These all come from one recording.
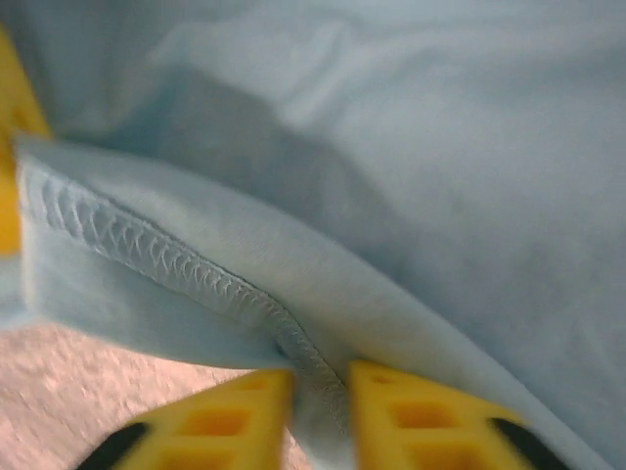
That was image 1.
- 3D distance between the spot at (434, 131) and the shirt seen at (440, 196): 0.016 m
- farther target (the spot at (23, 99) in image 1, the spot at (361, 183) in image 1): The spot at (361, 183) in image 1
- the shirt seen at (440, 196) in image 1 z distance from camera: 0.094 m
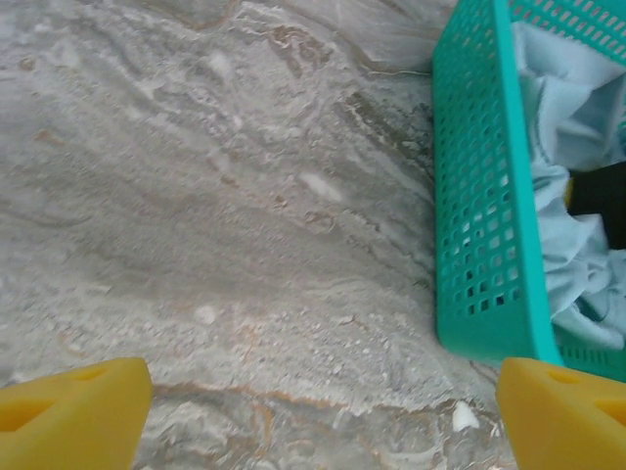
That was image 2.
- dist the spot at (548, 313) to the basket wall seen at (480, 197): 0.082 m
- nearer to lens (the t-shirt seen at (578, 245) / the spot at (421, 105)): The t-shirt seen at (578, 245)
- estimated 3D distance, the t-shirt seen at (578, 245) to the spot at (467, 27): 0.171 m
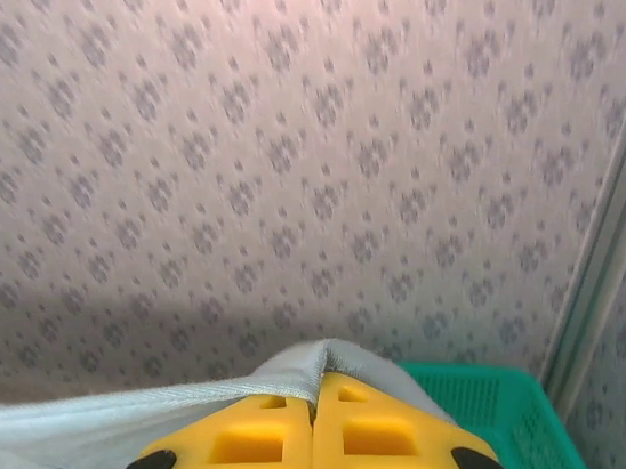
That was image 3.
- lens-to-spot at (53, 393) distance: 0.756 m
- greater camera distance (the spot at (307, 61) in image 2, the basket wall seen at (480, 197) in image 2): The spot at (307, 61) in image 2
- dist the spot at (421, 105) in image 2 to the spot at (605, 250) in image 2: 0.180 m
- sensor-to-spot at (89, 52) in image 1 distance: 0.101 m
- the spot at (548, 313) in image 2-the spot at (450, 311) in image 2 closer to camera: The spot at (548, 313) in image 2
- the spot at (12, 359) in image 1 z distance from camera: 0.121 m
